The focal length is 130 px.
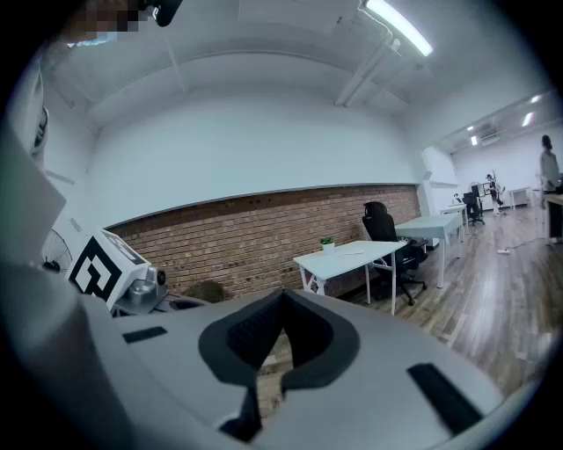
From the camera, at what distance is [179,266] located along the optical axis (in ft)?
3.764

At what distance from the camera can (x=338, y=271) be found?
709 millimetres

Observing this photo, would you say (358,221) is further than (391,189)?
No

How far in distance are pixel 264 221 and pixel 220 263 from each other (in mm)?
621

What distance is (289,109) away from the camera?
1399 millimetres

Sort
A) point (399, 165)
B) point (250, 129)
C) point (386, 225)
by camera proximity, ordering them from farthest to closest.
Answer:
point (399, 165) → point (250, 129) → point (386, 225)

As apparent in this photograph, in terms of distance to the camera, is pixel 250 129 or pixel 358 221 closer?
pixel 250 129

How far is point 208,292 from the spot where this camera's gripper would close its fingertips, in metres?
1.268

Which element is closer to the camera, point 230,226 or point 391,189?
point 230,226

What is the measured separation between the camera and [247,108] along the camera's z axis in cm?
127.5

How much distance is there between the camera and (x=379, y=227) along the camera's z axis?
49.15 inches

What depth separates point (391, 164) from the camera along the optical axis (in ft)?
5.719

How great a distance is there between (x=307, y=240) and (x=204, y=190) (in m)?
1.179

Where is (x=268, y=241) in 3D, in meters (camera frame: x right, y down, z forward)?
(-0.155, 0.173, 1.367)

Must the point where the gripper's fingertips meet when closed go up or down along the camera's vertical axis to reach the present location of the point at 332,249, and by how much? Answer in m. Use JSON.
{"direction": "down", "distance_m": 0.162}

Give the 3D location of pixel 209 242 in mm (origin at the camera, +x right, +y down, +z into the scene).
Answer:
(-748, 178, 1241)

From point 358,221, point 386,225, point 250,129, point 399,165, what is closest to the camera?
point 386,225

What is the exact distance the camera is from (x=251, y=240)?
1.331 metres

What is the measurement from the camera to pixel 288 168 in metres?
1.328

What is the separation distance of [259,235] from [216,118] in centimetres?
144.4

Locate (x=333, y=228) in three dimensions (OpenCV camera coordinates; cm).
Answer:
(60.1, 4.2, 153.8)

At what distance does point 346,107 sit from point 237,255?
2.723 metres

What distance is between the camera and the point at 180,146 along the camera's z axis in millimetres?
1093

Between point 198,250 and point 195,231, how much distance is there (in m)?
0.200

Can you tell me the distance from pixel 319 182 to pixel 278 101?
4.080ft

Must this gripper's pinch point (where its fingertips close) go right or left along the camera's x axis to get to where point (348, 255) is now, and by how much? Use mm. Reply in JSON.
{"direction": "right", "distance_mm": 514}

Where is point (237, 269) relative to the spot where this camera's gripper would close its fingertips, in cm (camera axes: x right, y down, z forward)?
(-45.9, 40.4, 117.0)
